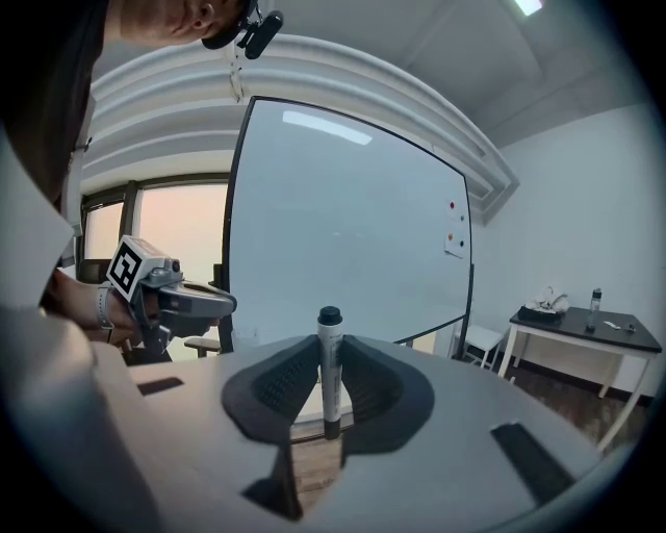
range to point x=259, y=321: 15.6 inches
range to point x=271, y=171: 15.6 inches
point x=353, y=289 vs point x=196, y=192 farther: Point x=196, y=192
